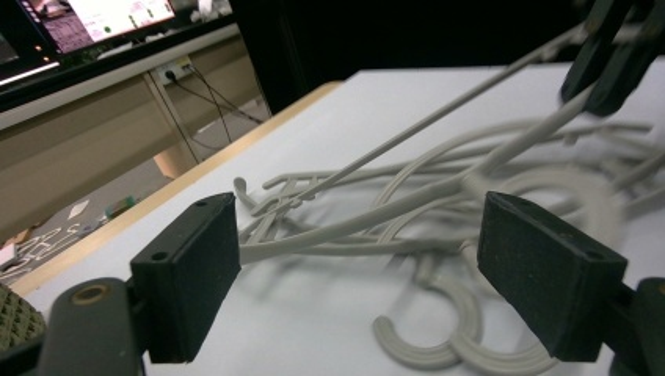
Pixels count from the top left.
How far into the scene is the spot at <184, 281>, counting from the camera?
Around 6.9 cm.
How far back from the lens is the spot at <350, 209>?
Around 32.9 cm.
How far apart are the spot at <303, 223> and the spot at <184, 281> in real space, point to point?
Around 25.1 cm.
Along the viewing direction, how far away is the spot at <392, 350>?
Around 20.3 cm.
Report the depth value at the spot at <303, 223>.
Around 32.0 cm.
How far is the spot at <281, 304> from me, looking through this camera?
Around 25.5 cm.
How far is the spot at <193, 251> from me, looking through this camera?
Around 7.3 cm.
